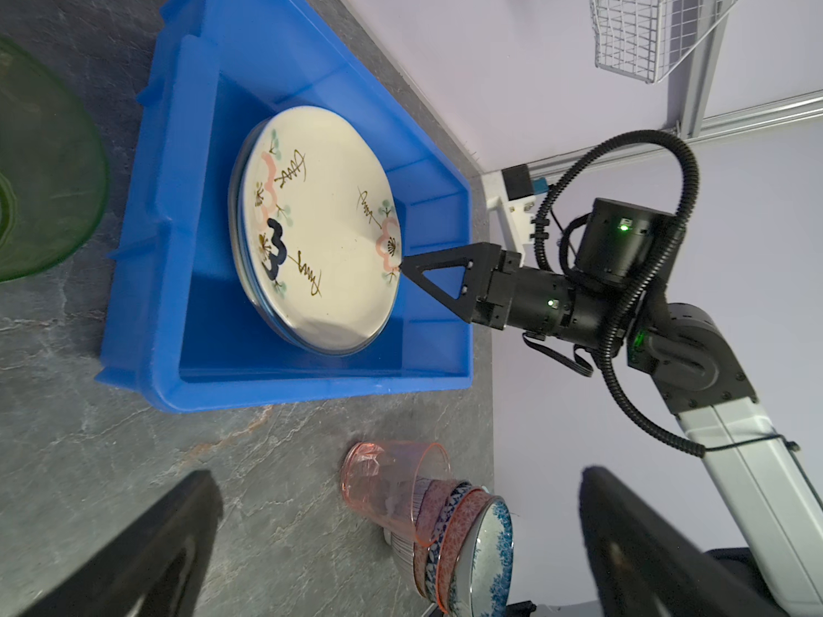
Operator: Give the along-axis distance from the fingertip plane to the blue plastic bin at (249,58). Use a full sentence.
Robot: Depth-wise, along the approach, the blue plastic bin at (249,58) lies in front of the fingers by 10.3 inches.
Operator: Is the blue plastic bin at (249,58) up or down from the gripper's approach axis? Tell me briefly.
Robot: Move the gripper up.
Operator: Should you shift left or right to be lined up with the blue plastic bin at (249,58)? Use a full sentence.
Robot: To center on the blue plastic bin at (249,58), the arm must translate left.
